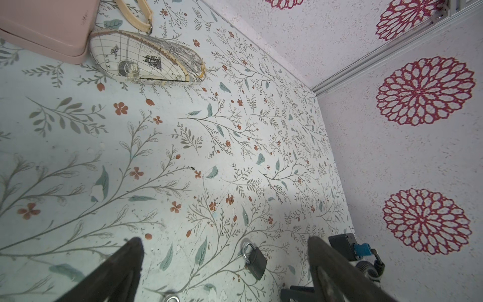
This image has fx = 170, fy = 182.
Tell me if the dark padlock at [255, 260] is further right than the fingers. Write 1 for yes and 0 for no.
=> 1
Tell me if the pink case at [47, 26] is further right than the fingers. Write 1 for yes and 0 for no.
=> 0
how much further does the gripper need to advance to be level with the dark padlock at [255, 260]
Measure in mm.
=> Roughly 99 millimeters
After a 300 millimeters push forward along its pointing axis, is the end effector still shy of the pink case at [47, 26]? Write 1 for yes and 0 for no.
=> 0
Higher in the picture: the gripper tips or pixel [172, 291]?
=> The gripper tips
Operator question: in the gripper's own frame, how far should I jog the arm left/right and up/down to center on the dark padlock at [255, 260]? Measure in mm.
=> Right 46 millimeters, then down 172 millimeters
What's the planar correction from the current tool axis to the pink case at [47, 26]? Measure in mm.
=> Left 173 millimeters, then up 115 millimeters
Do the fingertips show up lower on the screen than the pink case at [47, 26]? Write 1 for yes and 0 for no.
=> 1
